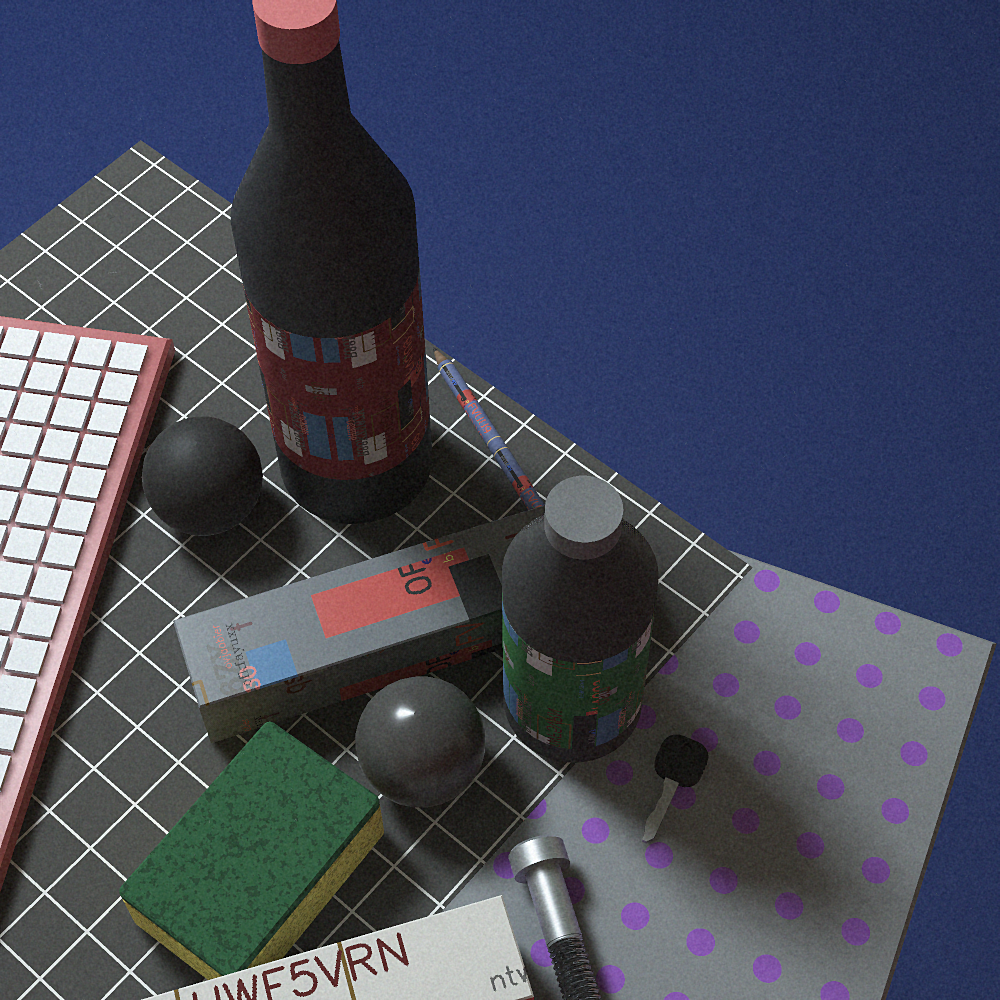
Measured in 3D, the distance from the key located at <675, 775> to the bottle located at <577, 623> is 13.0 centimeters.
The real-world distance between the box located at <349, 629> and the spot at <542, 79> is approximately 126.6 centimeters.
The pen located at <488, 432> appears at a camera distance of 91.6 centimeters.
